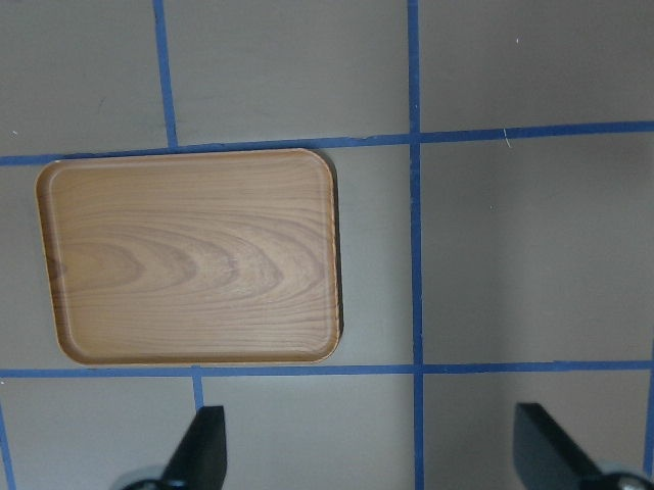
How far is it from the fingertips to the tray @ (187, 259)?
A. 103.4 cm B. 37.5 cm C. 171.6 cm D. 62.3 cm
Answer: B
